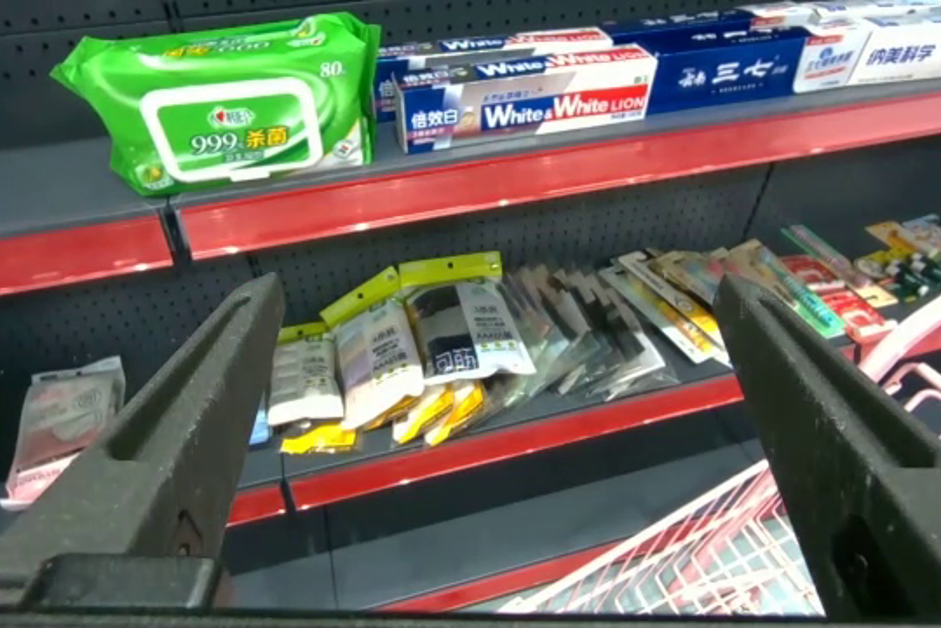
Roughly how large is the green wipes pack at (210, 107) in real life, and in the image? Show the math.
Real size ~ 18.5 cm
Opposite edges: (101, 119), (370, 91)
Size in the image = sqrt((370 - 101)**2 + (119 - 91)**2) = 270 px
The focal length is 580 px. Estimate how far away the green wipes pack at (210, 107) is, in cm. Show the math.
Distance = focal length * real size / size in the image = 580 * 18.5 / 270 = 39.7 cm
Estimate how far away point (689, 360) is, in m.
0.81
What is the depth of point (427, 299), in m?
0.80
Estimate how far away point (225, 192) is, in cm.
43.8
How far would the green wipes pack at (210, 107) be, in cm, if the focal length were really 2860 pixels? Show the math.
Distance = focal length * real size / size in the image = 2860 * 18.5 / 270 = 196.0 cm
